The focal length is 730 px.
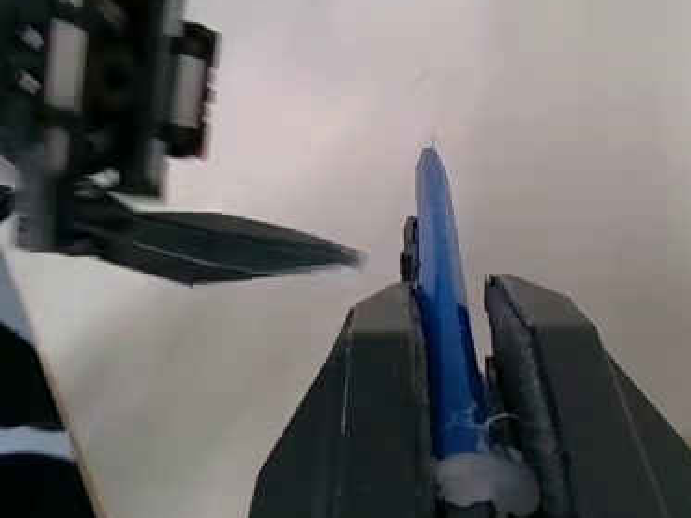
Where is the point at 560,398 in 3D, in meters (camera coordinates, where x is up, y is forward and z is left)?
(-0.013, 0.066, -0.020)

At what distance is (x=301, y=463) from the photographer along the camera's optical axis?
6.4cm

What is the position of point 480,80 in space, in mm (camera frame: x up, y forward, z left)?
(63, 254, -47)

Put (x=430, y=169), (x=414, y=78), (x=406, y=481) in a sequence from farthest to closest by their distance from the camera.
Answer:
(x=414, y=78) > (x=430, y=169) > (x=406, y=481)

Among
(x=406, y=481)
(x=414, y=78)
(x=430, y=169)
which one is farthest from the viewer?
(x=414, y=78)

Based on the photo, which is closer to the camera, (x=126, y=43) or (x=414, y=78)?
(x=126, y=43)

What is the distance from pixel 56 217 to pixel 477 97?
0.472 feet

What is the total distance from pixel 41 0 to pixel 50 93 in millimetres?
21

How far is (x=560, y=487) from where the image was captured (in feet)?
0.199

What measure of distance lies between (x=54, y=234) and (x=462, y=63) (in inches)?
5.95

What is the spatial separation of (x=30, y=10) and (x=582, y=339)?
0.497 feet

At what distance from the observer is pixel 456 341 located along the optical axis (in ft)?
0.262

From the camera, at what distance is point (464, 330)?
0.083 metres

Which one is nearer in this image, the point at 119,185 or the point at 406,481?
the point at 406,481

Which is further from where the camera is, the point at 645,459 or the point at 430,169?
the point at 430,169

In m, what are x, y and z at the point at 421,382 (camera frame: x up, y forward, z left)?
(-0.012, 0.071, -0.007)

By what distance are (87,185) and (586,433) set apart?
0.502ft

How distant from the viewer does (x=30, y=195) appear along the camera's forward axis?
0.175 metres

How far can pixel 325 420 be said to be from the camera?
0.222 feet

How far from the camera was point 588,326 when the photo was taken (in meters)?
0.075

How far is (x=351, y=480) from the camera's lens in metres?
0.061

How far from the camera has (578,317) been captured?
0.252ft
